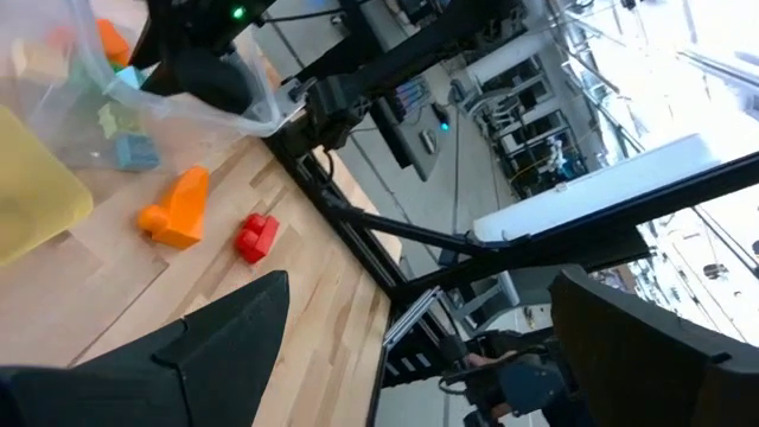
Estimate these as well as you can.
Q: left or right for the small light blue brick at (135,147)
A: left
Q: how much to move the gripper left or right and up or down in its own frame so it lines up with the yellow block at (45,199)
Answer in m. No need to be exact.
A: left: 0.28 metres, down: 0.04 metres
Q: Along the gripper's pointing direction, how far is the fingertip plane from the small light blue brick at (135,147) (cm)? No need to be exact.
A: 27 centimetres
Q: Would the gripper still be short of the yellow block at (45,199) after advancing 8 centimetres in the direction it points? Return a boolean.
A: true
